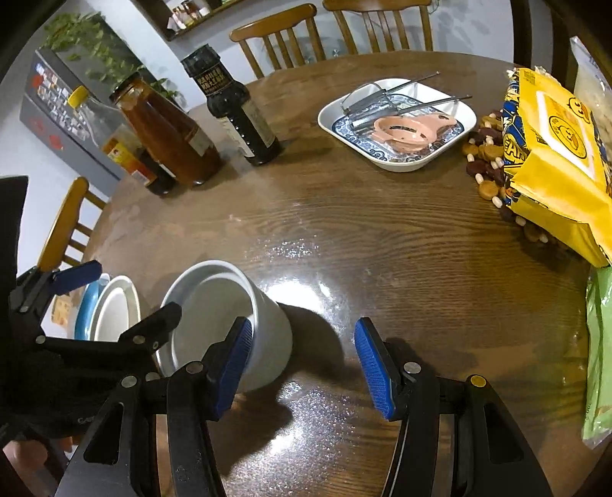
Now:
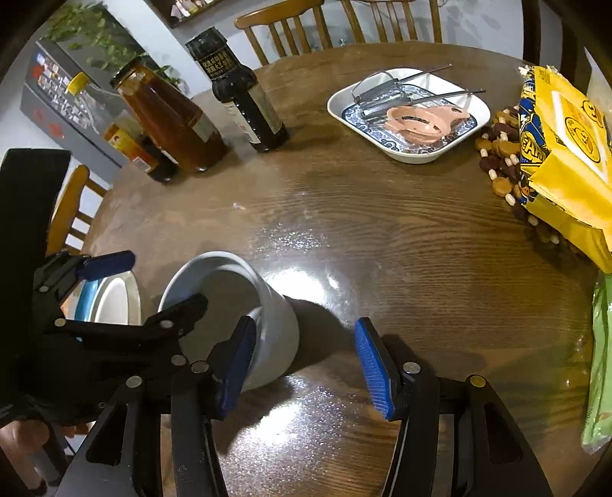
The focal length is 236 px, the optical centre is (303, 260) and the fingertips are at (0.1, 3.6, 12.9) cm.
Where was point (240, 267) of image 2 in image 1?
[234, 275]
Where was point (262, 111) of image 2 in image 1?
[256, 125]
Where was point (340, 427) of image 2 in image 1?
[334, 428]
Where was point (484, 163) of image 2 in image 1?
[471, 167]
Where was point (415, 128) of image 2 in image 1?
[402, 137]
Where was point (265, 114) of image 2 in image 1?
[258, 128]
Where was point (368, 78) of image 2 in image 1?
[357, 90]
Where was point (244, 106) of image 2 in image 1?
[238, 121]
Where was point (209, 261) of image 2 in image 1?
[205, 270]
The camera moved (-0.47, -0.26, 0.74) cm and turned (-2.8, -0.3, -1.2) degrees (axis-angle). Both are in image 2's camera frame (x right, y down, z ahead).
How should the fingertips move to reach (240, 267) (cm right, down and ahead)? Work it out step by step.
In image 1: (234, 275)
Lens distortion: small
With the camera's turn undone = (234, 275) rotated by (2.8, 0.3, 1.2) degrees = (235, 262)
Shift in x = 235 - 240 = -5 px, too small to triangulate
Depth by eye ~ 12.2 cm
Right of the camera = (x - centre x) * depth / focal length = (240 - 303) * 12.2 / 236 = -3.3 cm
Down from the camera = (y - centre y) * depth / focal length = (267 - 260) * 12.2 / 236 = 0.4 cm
From the fingertips = (right, down, depth) - fingertips = (-3.3, 0.4, 12.2) - (0.1, 3.6, 12.9) = (-3.4, -3.2, -0.7) cm
Would closing now pinch that exact spot? no
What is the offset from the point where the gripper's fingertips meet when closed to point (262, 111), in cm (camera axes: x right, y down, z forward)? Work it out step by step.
In image 1: (256, 125)
Lens distortion: too large to triangulate
Depth by eye ~ 19.6 cm
Right of the camera ~ -4.0 cm
Down from the camera ~ -14.8 cm
From the fingertips = (right, down, depth) - fingertips = (-4.0, -14.8, 19.6) - (0.1, 3.6, 12.9) = (-4.1, -18.4, 6.7) cm
Would closing now pinch that exact spot? no
